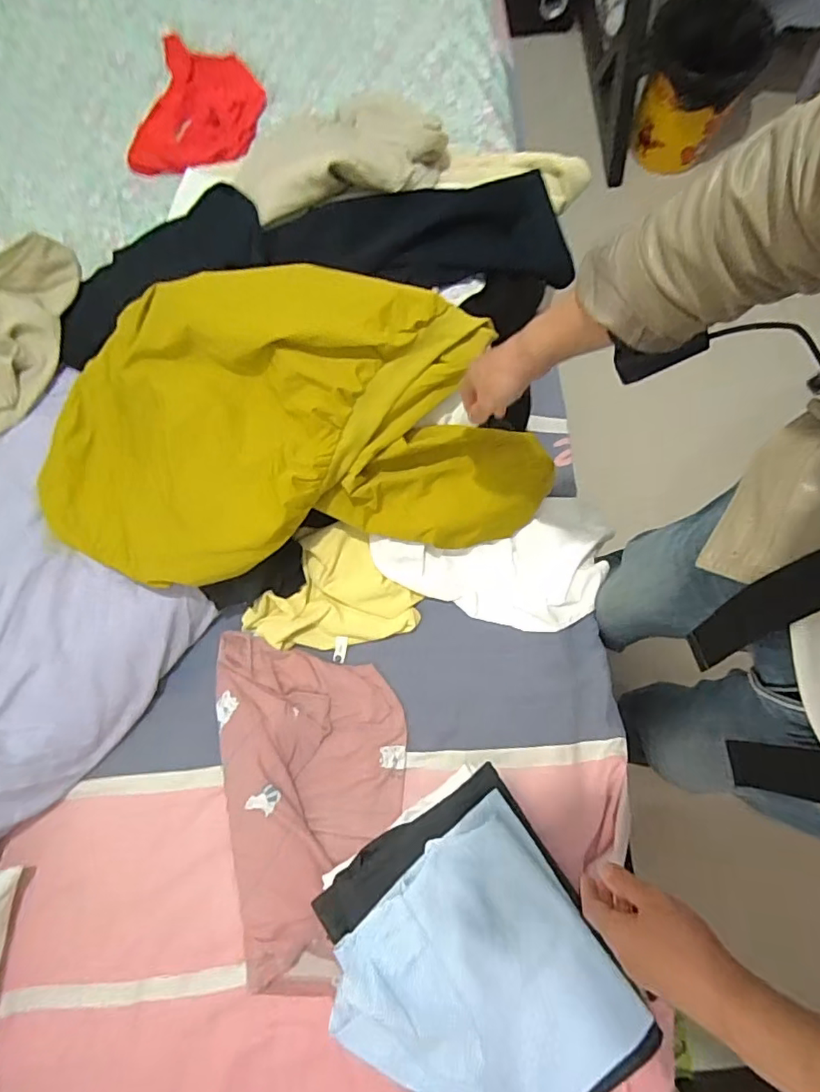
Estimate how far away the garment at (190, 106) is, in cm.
91.4
